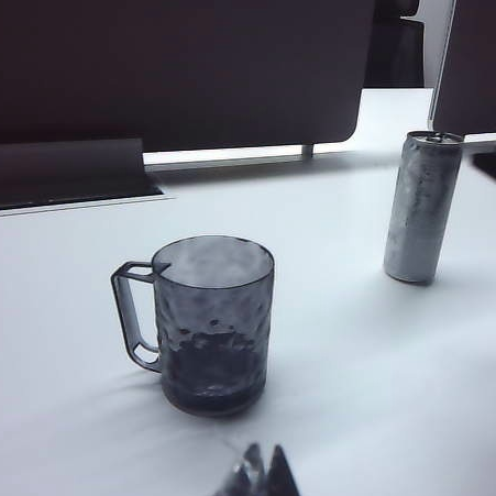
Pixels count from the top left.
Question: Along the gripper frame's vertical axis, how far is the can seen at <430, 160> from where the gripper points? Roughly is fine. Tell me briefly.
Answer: Go 6cm down.

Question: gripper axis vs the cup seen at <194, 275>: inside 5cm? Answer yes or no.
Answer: No.

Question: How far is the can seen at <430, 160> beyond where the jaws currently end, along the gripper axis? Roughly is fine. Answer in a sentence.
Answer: The remaining forward travel before the fingers are even with the can seen at <430, 160> is 38cm.

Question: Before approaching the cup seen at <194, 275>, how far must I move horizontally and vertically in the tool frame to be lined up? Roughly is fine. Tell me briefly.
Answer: Go 7cm left and 9cm down.

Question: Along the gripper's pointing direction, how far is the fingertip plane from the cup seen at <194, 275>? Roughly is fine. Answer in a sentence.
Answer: The approach-axis offset between the TCP and the cup seen at <194, 275> is 23cm.

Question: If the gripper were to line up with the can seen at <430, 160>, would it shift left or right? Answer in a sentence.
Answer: To bring the tool in line with the can seen at <430, 160>, nudge it right.

